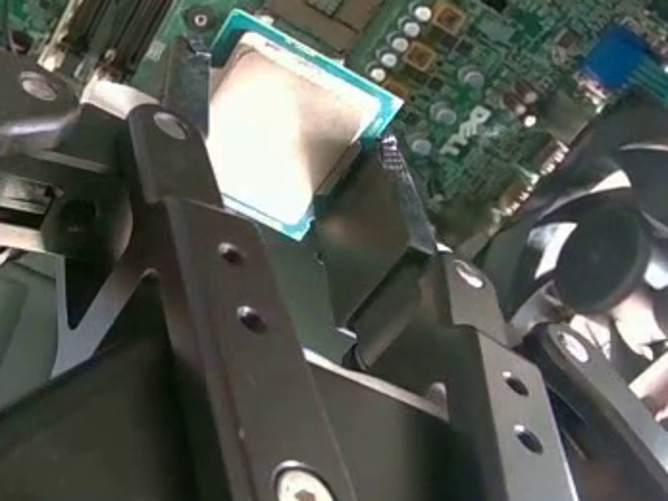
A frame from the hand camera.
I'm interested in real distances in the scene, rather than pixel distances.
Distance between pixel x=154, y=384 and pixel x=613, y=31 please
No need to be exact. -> 29 cm
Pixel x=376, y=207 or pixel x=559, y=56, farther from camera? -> Pixel x=559, y=56
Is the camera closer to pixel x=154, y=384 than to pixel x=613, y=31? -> Yes
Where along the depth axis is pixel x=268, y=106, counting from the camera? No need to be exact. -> 14 cm
